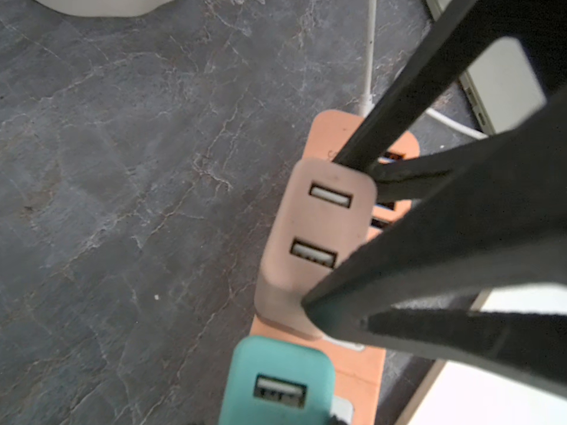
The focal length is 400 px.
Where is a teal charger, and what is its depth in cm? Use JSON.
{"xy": [280, 378], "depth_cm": 9.3}
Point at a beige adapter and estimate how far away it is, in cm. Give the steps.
Location: (319, 230)
Edge pixels: (283, 326), (343, 166)
Apparent span = sqrt((343 - 283)^2 + (326 - 166)^2) = 171 px
Actual span: about 4.6 cm
Depth = focal length * actual span / apparent span = 400 * 4.6 / 171 = 10.8 cm
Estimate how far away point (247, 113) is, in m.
0.204
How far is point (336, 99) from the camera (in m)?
0.224
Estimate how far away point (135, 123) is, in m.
0.184
